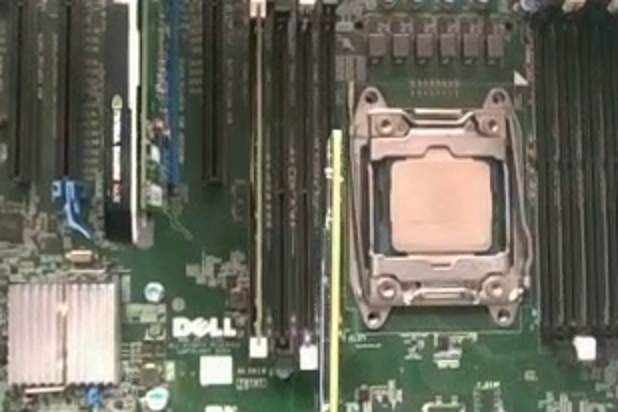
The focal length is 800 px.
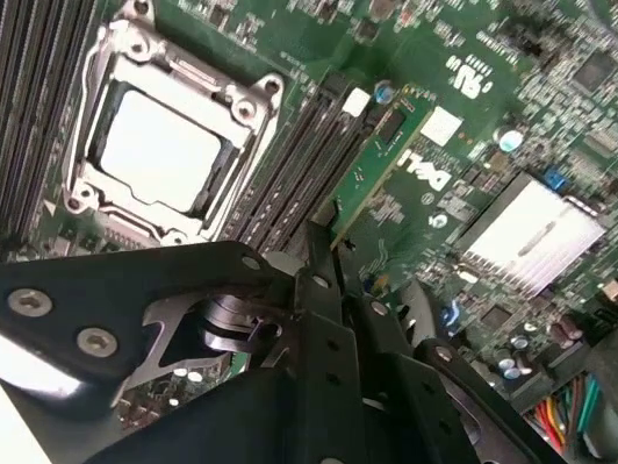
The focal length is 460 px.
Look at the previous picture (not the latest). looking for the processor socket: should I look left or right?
right
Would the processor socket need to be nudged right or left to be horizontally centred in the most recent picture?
right
